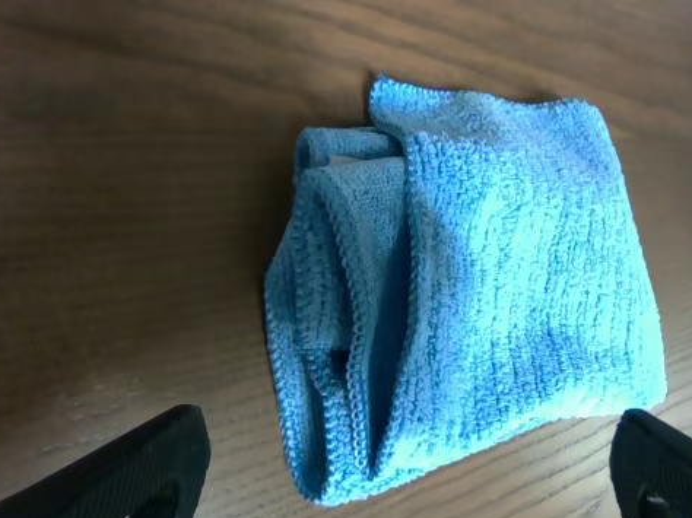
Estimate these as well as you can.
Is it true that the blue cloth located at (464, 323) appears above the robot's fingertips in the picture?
Yes.
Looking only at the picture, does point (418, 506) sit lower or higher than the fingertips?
Lower.
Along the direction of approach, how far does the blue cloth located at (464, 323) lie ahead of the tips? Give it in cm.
Approx. 4.8 cm.
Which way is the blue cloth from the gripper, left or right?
Right.
